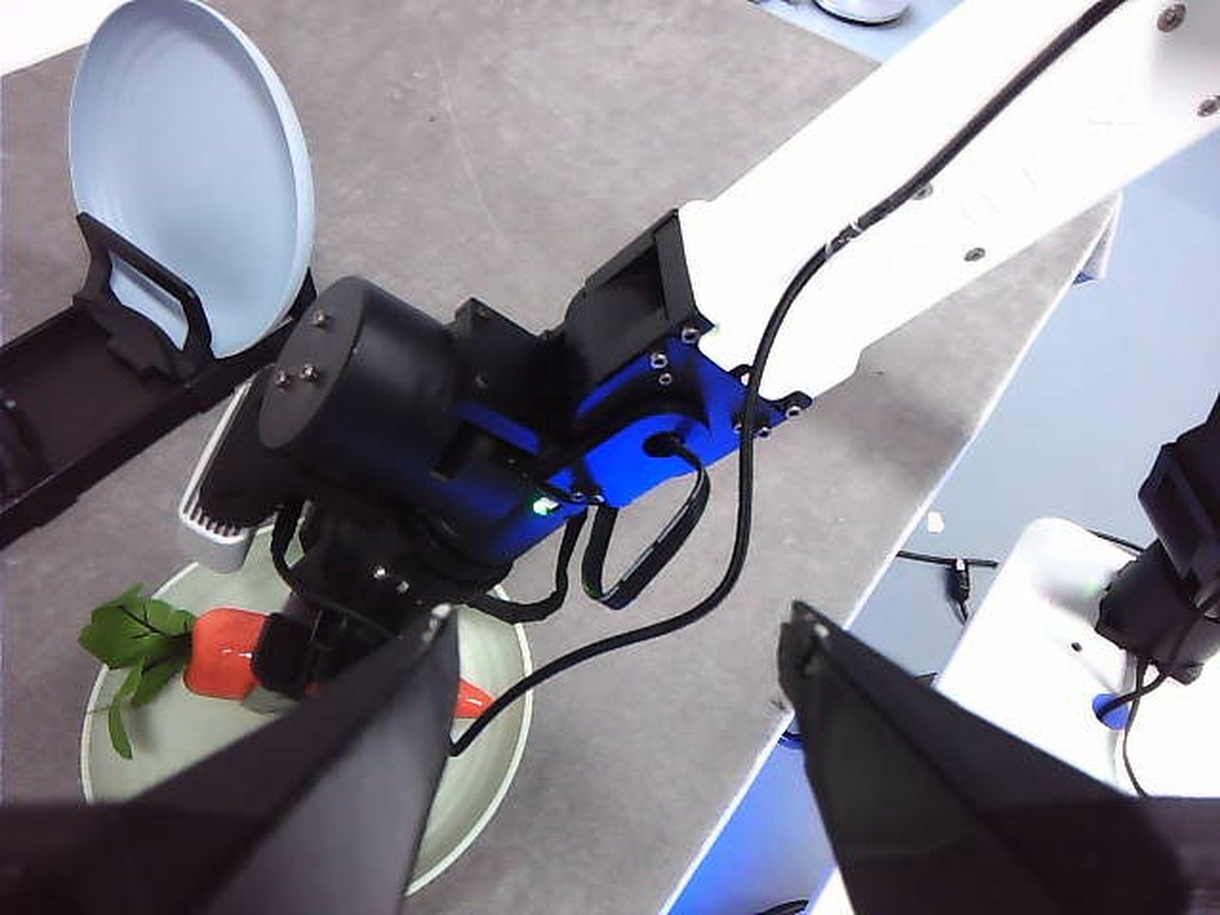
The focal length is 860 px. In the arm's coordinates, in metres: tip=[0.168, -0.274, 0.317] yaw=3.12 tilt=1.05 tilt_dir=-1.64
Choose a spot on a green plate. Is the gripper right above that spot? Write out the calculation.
Green plate: at (479, 790)
Where the gripper would land: below the image
Error right in the image: about -0.044 m
Error up in the image: about 0.074 m
Image right, in the arm's axes = (cos(yaw), sin(yaw)) = (cos(3.12), sin(3.12)) = (-1.000, 0.022)
Image up, in the arm's axes = (-sin(yaw), cos(yaw)) = (-0.022, -1.000)
Move = error right * image right + error up * image up = -0.044 * (-1.000, 0.022) + 0.074 * (-0.022, -1.000) = (0.042, -0.075) m
Goal = tip + move = (0.168, -0.274) + (0.042, -0.075) = (0.210, -0.349) m
Length of the move = sqrt(0.042^2 + (-0.075)^2) = 0.086 m
Lined up (within 0.02 m)? 0.086 >= 0.02, so no
